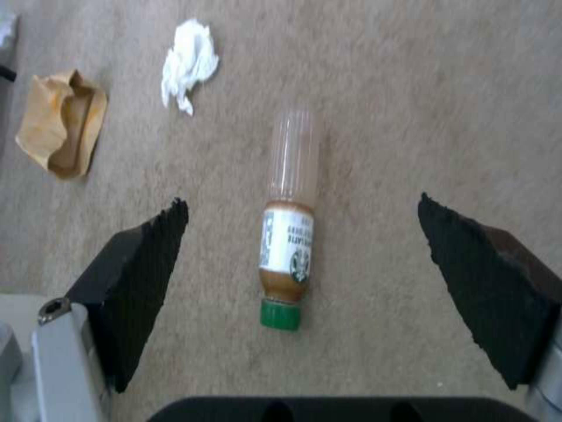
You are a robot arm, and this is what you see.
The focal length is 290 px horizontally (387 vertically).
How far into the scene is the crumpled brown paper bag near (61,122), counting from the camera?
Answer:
~547 millimeters.
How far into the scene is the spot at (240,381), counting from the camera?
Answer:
~313 millimeters.
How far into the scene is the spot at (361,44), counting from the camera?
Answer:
~319 millimeters.
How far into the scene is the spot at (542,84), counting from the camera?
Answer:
~233 millimeters.
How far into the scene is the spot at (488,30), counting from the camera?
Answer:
~259 millimeters.
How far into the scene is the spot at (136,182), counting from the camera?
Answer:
~470 millimeters.
